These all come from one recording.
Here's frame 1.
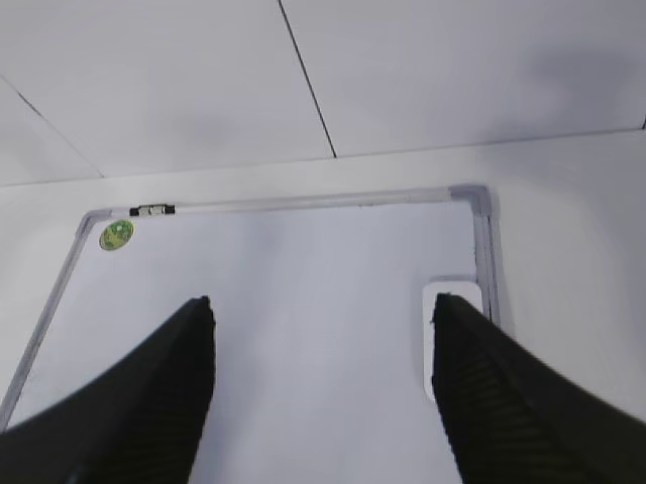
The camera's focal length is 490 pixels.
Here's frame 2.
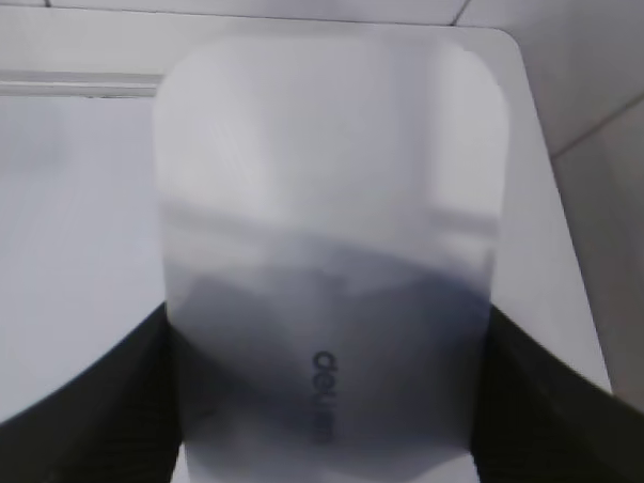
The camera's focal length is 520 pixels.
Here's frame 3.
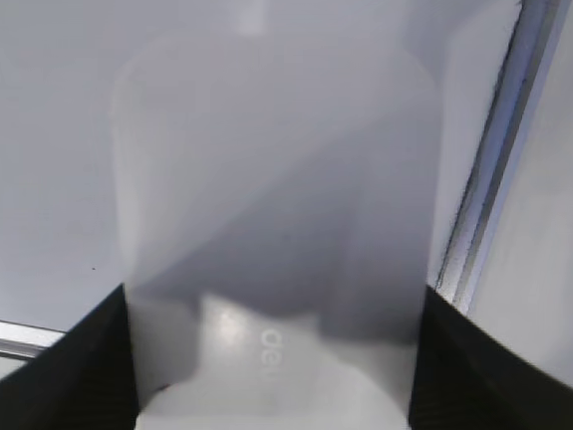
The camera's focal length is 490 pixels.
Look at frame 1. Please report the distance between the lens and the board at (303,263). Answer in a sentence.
It's roughly 645 millimetres from the lens.

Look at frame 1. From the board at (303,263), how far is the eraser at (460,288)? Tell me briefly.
Around 201 millimetres, point to point.

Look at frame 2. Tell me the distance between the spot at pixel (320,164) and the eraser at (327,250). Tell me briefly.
About 16 millimetres.

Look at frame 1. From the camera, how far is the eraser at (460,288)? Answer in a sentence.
I'd say 561 millimetres.

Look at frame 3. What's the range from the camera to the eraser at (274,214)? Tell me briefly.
Looks like 92 millimetres.

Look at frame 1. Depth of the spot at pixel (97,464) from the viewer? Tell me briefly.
61 millimetres, roughly.

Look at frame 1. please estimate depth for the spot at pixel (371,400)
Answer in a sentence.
It's about 523 millimetres away.

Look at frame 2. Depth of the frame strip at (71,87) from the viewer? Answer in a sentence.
I'd estimate 448 millimetres.

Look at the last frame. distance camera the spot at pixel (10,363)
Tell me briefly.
Depth: 249 millimetres.

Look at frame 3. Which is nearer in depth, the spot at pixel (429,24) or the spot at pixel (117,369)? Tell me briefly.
The spot at pixel (117,369), by the look of it.

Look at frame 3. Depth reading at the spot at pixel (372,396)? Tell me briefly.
106 millimetres.

